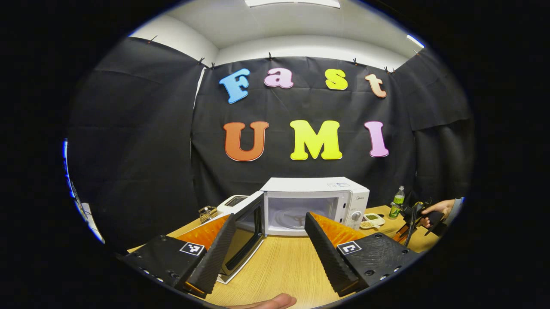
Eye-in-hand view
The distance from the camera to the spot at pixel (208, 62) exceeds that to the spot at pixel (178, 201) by 19 centimetres.
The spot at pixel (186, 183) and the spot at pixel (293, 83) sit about 110 centimetres from each other.
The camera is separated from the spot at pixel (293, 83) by 86 centimetres.
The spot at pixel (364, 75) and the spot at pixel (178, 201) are 179 centimetres apart.
